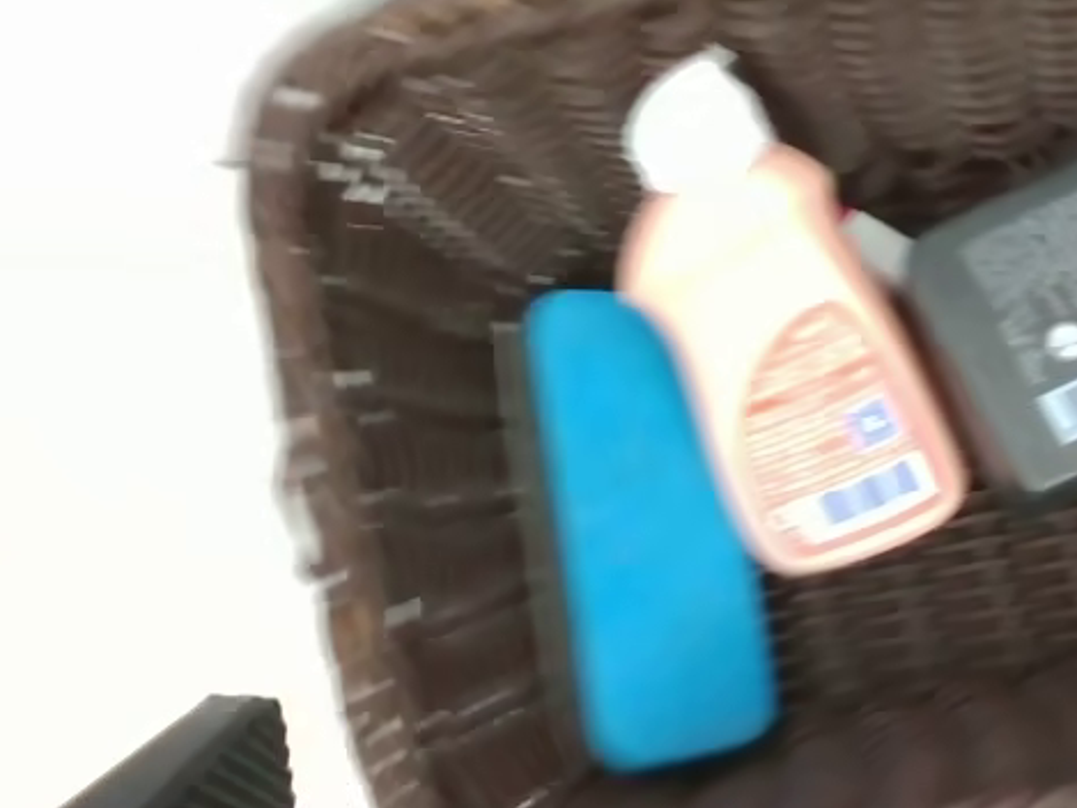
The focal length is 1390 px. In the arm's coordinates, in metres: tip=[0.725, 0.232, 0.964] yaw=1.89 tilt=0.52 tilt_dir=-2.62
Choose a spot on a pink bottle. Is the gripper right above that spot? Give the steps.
Pink bottle: pixel (834, 460)
Where the gripper would land: (843, 606)
Offset right in the image ≈ 0.001 m
Offset up in the image ≈ 0.034 m
Image right, in the arm's axes = (cos(yaw), sin(yaw)) = (cos(1.89), sin(1.89)) = (-0.314, 0.949)
Image up, in the arm's axes = (-sin(yaw), cos(yaw)) = (-0.949, -0.314)
Move = offset right * image right + offset up * image up = 0.001 * (-0.314, 0.949) + 0.034 * (-0.949, -0.314) = (-0.033, -0.010) m
Target = tip + move = (0.725, 0.232) + (-0.033, -0.010) = (0.692, 0.222) m
Length of the move = sqrt((-0.033)^2 + (-0.010)^2) = 0.034 m
Lined up (within 0.02 m)? 0.034 >= 0.02, so no
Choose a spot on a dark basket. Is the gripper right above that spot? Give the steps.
Dark basket: pixel (956, 8)
Where the gripper would land: (843, 606)
Offset right in the image ≈ 0.028 m
Offset up in the image ≈ 0.132 m
Image right, in the arm's axes = (cos(yaw), sin(yaw)) = (cos(1.89), sin(1.89)) = (-0.314, 0.949)
Image up, in the arm's axes = (-sin(yaw), cos(yaw)) = (-0.949, -0.314)
Move = offset right * image right + offset up * image up = 0.028 * (-0.314, 0.949) + 0.132 * (-0.949, -0.314) = (-0.134, -0.015) m
Target = tip + move = (0.725, 0.232) + (-0.134, -0.015) = (0.591, 0.217) m
Length of the move = sqrt((-0.134)^2 + (-0.015)^2) = 0.135 m
Lined up (within 0.02 m)? 0.135 >= 0.02, so no
